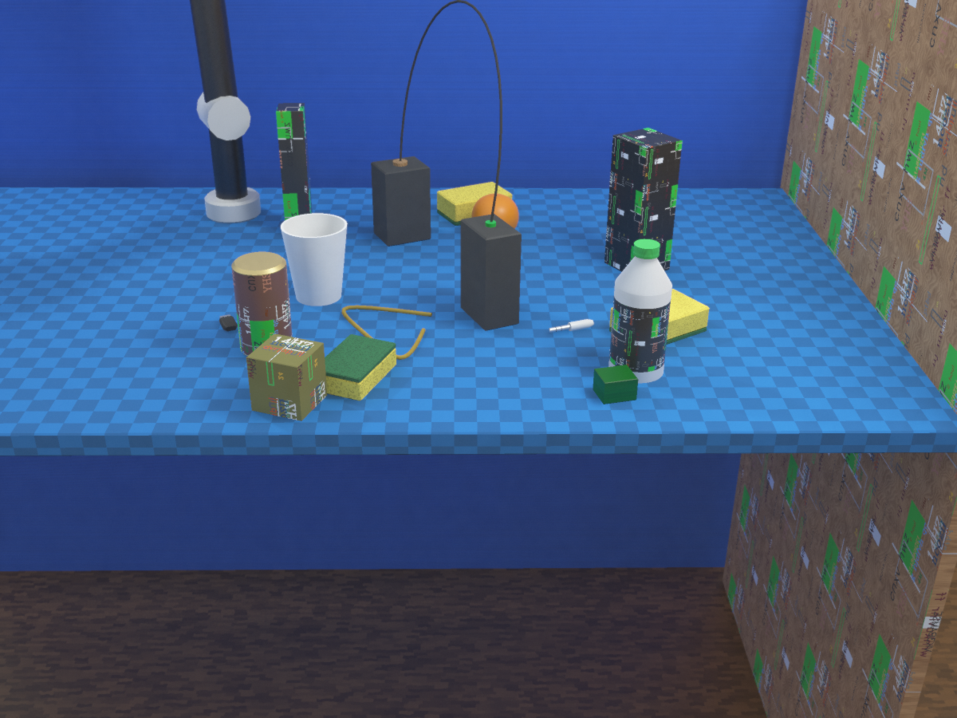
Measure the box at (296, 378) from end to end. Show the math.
True span ~ 9.3 cm
Edge pixels: (247, 369), (326, 384)
Span in pixels = sqrt((326 - 247)**2 + (384 - 369)**2) = 80 px
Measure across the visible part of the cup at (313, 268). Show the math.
True span ~ 13.0 cm
Edge pixels: (313, 214), (313, 305)
Span in pixels = 305 - 214 = 91 px
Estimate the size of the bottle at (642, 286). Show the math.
True span ~ 16.3 cm
Edge pixels: (635, 374), (647, 239)
Span in pixels = sqrt((647 - 635)**2 + (374 - 239)**2) = 136 px
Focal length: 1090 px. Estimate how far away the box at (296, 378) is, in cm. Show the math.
Depth = focal length * true span / span in pixels = 1090 * 9.3 / 80 = 126.7 cm
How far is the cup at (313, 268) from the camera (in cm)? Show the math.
Depth = focal length * true span / span in pixels = 1090 * 13.0 / 91 = 155.7 cm
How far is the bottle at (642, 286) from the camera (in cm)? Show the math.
Depth = focal length * true span / span in pixels = 1090 * 16.3 / 136 = 130.6 cm
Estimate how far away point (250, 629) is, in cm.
223.6
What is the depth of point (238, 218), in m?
1.766
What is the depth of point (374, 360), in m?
1.303
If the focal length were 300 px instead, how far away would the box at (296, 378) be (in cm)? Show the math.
Depth = focal length * true span / span in pixels = 300 * 9.3 / 80 = 34.9 cm
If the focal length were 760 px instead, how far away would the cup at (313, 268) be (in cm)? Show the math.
Depth = focal length * true span / span in pixels = 760 * 13.0 / 91 = 108.6 cm
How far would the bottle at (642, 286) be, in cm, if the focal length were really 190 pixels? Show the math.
Depth = focal length * true span / span in pixels = 190 * 16.3 / 136 = 22.8 cm
